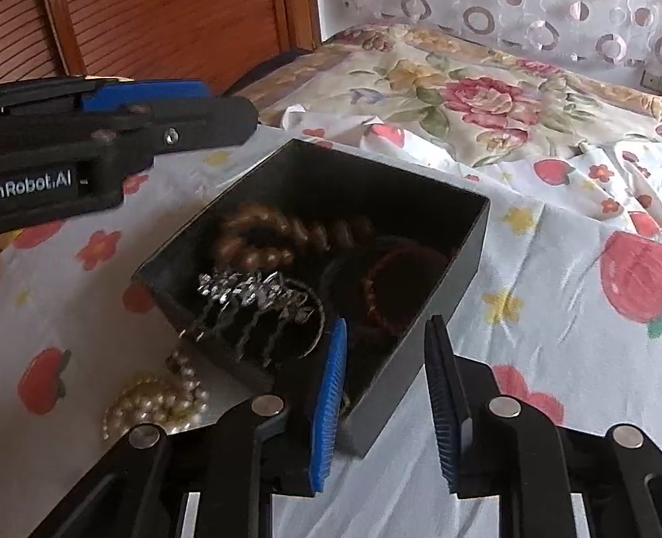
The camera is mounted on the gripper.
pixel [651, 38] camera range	115.9 cm
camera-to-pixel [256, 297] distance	21.7 cm
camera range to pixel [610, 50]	132.4 cm
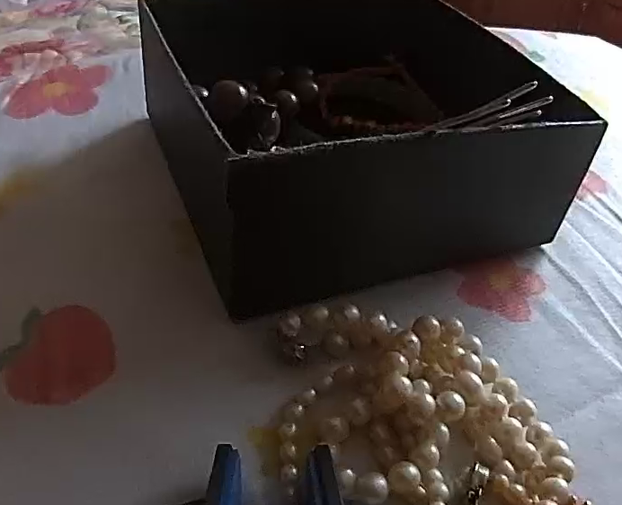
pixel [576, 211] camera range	22.2 cm
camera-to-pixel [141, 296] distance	16.2 cm
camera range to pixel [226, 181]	12.3 cm
